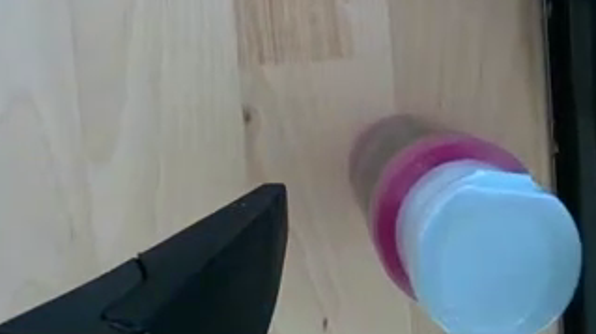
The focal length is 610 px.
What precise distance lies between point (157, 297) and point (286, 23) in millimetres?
129

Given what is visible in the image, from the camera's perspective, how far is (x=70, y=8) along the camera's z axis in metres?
0.184

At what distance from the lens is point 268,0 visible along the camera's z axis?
0.600 feet

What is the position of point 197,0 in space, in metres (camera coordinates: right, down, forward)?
(-0.030, -0.050, 0.183)

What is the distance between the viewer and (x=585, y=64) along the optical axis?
179mm

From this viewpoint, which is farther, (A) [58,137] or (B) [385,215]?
(A) [58,137]

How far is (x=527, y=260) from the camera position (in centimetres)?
9.0

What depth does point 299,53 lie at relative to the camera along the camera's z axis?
185mm

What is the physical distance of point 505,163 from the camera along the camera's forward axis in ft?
0.349

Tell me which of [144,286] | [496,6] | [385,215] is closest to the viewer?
[144,286]

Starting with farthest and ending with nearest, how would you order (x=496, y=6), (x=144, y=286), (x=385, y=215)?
(x=496, y=6) → (x=385, y=215) → (x=144, y=286)

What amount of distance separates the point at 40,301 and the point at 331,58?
0.113 m

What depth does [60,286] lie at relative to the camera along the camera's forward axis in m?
0.196

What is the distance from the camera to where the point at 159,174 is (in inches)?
7.51

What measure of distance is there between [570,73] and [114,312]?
16.3cm

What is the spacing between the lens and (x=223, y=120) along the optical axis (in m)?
0.188

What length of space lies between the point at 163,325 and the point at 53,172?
139 mm

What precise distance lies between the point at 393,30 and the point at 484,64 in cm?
3.1

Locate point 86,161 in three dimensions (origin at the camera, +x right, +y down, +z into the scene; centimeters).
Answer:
(-6.2, -0.2, 19.1)

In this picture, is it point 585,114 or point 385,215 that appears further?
point 585,114

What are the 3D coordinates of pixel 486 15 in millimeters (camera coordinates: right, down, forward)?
(60, -48, 183)

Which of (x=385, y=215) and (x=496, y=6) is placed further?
(x=496, y=6)
